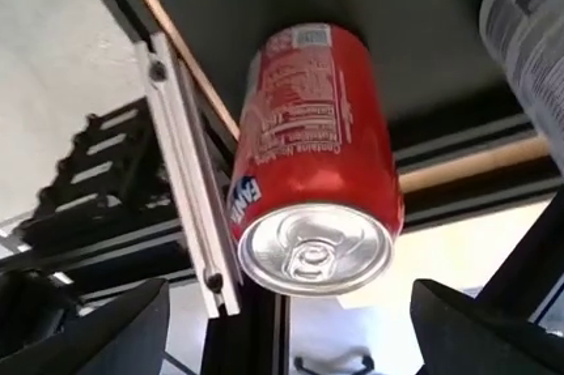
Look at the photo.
Please work out how wide the can seen at 314,191 is. Answer in centimeters.
Answer:
6.0 cm
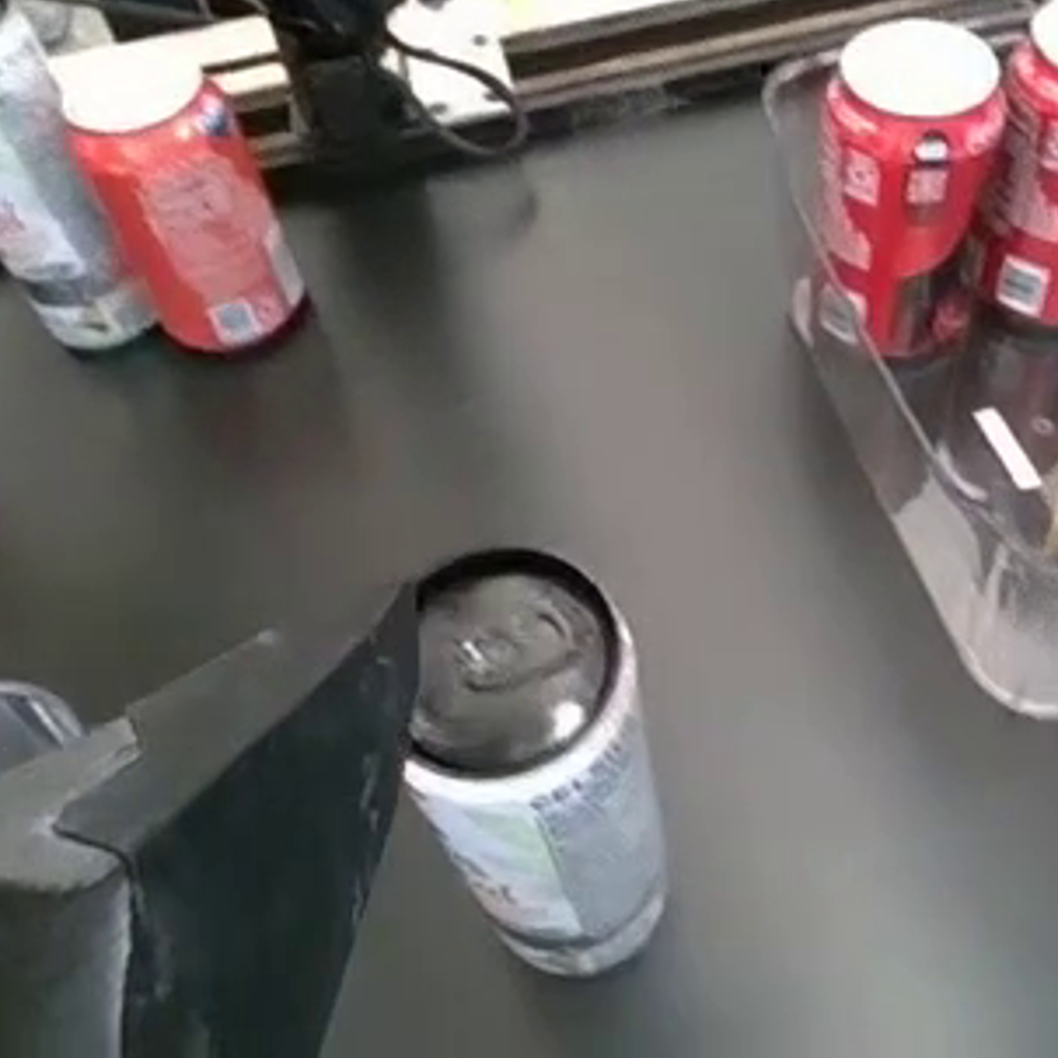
Please work out how wide the red soda can seen at 158,148 is. Answer in centimeters.
Answer:
6.2 cm
